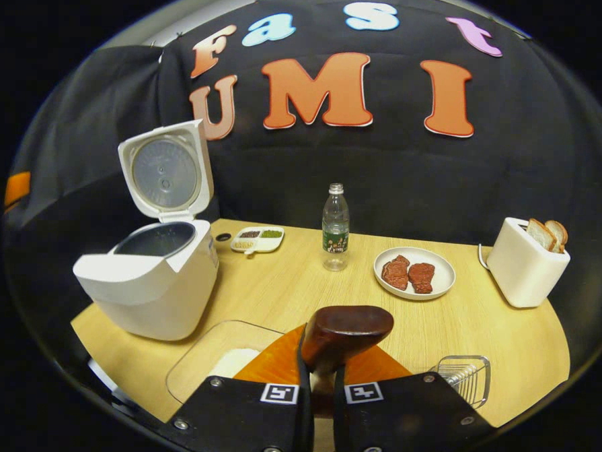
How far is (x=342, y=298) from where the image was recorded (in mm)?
405

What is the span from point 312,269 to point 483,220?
56.3 cm

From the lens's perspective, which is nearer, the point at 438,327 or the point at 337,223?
the point at 438,327

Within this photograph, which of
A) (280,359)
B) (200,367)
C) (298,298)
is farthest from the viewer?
(298,298)

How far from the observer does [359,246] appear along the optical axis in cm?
60.5

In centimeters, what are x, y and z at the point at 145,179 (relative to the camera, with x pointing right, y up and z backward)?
(-36.6, 12.3, -39.9)

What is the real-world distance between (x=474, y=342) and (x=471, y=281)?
0.20 meters

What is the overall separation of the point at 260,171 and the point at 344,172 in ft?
0.98

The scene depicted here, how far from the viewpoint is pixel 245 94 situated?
0.61 meters

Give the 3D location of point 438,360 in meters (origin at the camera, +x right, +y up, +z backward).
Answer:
(0.206, -0.235, -0.220)

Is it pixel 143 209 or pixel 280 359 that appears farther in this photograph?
pixel 143 209

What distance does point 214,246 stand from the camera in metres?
0.45

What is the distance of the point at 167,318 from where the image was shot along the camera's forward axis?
24.4 centimetres

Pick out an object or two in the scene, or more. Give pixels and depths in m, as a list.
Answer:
- condiment dish [257,239]: 0.672 m

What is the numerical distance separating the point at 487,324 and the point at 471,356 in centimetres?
9.7

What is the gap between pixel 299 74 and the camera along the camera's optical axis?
1.709 feet

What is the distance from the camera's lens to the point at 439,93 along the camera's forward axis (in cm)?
40.4

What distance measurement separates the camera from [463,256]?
482 millimetres
